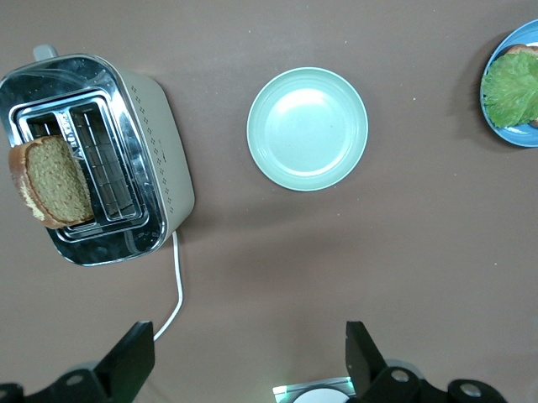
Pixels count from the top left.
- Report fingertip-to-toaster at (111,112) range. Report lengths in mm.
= 322
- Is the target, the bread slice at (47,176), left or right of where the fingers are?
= left
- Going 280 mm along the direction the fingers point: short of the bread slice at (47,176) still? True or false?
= False
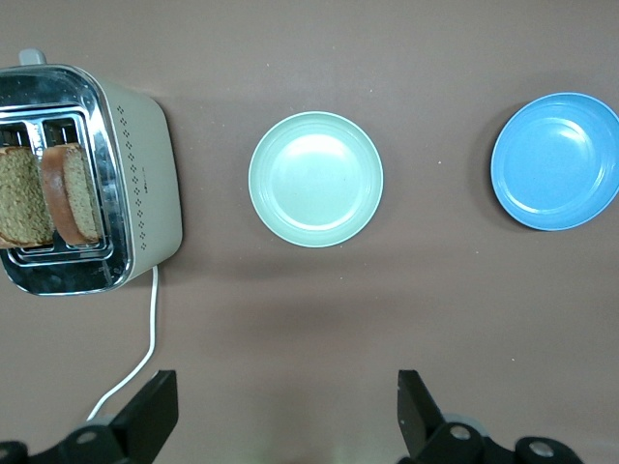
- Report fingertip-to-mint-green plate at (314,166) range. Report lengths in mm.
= 438
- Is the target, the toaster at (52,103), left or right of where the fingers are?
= left
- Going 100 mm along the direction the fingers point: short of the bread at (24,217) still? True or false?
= True
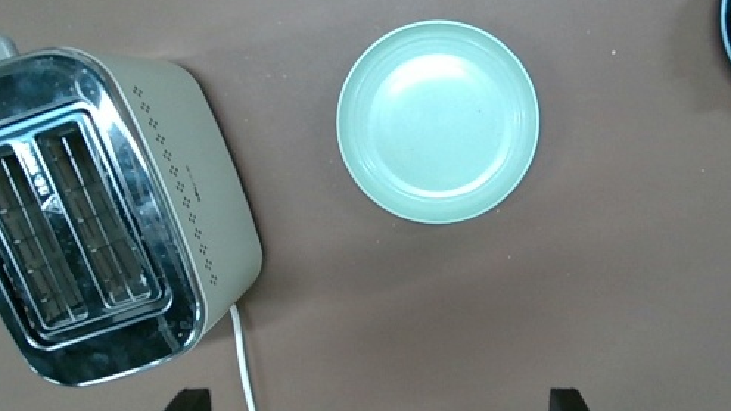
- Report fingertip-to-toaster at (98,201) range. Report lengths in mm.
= 357
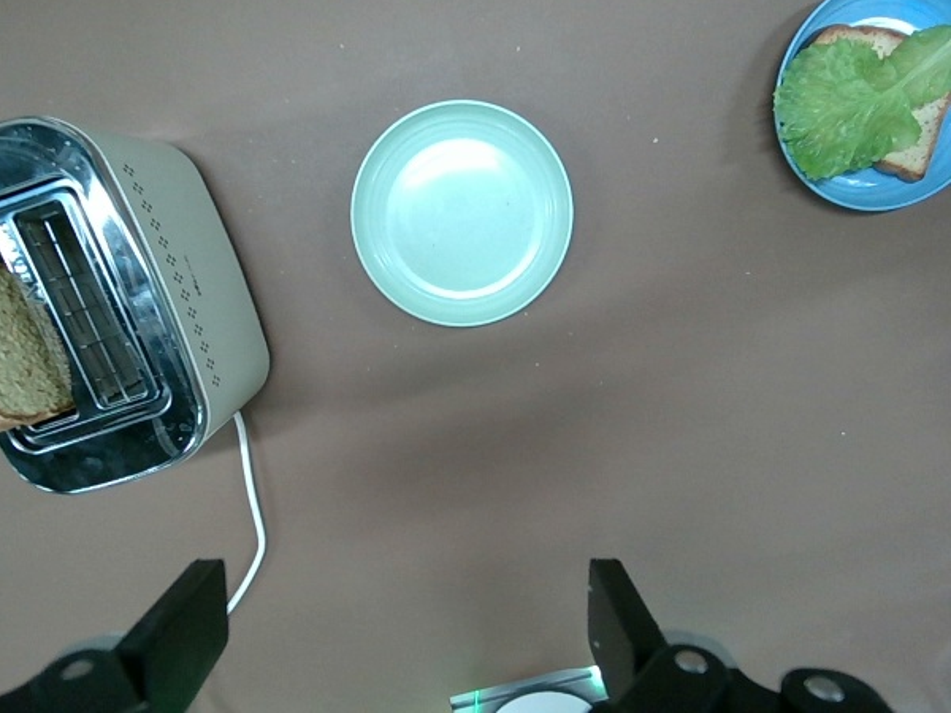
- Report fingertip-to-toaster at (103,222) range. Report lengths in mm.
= 344
